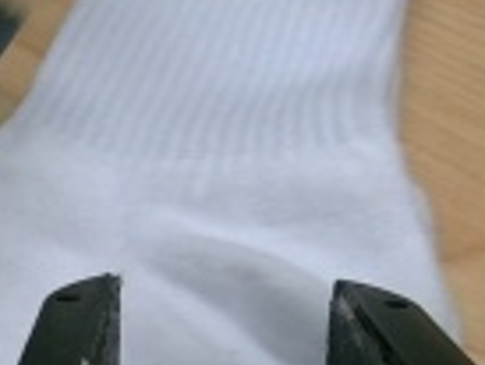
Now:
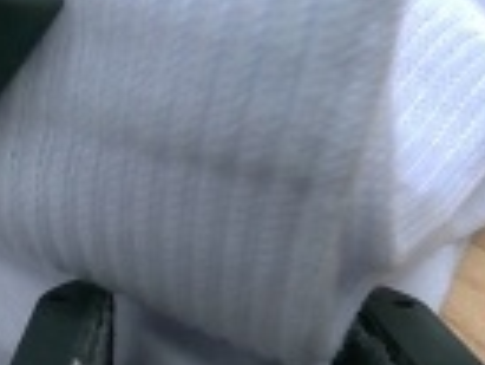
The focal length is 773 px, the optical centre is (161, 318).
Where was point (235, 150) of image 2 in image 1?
moved
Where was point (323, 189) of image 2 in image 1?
moved
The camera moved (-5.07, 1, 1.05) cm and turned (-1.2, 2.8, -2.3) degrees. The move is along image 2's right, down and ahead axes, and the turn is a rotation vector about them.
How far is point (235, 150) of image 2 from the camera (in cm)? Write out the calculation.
In image 1: it moved, so can't triangulate
Depth ≈ 7.2 cm
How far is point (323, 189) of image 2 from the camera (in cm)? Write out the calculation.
In image 1: it moved, so can't triangulate
Depth ≈ 7.5 cm
